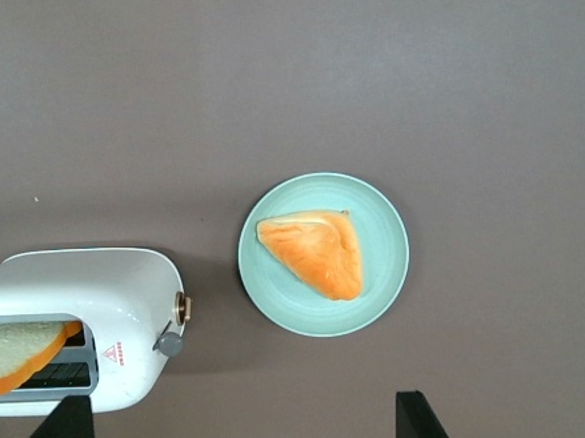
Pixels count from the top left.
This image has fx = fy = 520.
The plate @ (383, 278): how wide? Measure in meters. about 0.203m
Depth comparison between the plate @ (383, 278) and the toaster button @ (167, 344): which is farther? the plate
Give me the direct distance from the plate @ (383, 278) to the toaster button @ (167, 344). Measure in meters. about 0.268m
